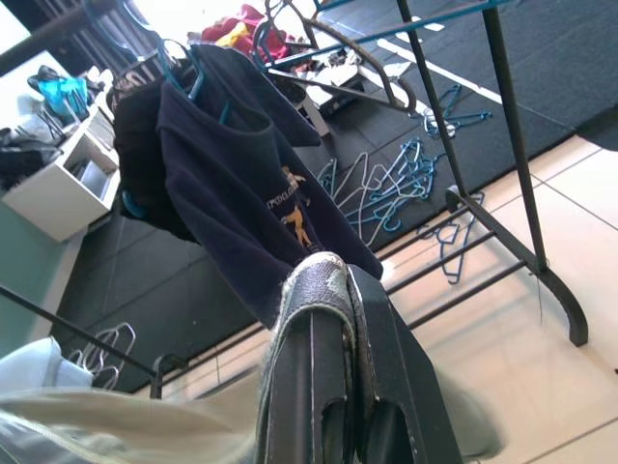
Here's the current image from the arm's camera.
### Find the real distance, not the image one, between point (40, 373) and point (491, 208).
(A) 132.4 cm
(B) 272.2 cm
(A) 132.4 cm

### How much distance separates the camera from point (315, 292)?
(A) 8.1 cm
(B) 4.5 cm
(A) 8.1 cm

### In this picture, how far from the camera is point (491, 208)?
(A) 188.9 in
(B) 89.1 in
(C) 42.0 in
(C) 42.0 in

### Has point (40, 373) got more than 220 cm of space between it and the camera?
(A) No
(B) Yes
(A) No

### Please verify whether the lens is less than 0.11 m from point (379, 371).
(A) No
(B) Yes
(B) Yes

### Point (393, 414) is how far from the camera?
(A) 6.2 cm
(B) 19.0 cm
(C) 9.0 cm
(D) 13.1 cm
(A) 6.2 cm

